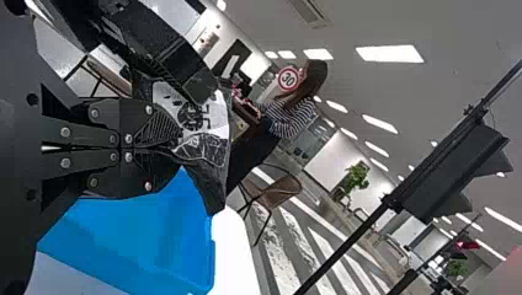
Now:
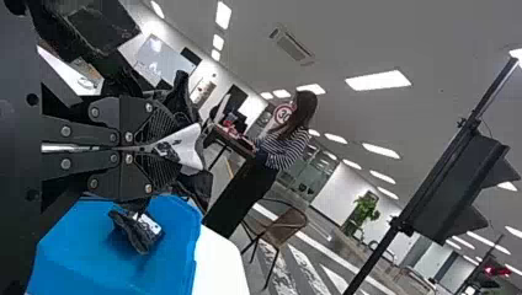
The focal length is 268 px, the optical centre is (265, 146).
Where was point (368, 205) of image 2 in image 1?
[359, 175]
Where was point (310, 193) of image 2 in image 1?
[305, 158]
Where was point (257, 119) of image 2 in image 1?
[259, 79]
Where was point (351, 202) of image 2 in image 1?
[343, 169]
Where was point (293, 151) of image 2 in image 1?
[298, 122]
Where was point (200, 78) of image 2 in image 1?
[203, 27]
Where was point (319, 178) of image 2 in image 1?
[315, 144]
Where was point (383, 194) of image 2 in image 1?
[374, 165]
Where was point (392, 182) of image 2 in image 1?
[385, 155]
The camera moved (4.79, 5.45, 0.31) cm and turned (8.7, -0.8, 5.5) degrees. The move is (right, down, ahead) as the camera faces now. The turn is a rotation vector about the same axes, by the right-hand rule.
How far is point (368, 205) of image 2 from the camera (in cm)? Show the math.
In image 1: (359, 175)
Lens distortion: small
Without the rotation = (359, 175) rotated by (-8.7, 0.8, -5.5) degrees = (370, 208)
Parallax in y = 208 - 205 = 3 px, too small to triangulate
Depth ~ 624.1 cm
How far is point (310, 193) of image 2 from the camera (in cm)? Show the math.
In image 1: (305, 158)
Lens distortion: small
Without the rotation = (305, 158) rotated by (-8.7, 0.8, -5.5) degrees = (313, 195)
Parallax in x = 313 - 310 = 3 px, too small to triangulate
Depth ~ 622.5 cm
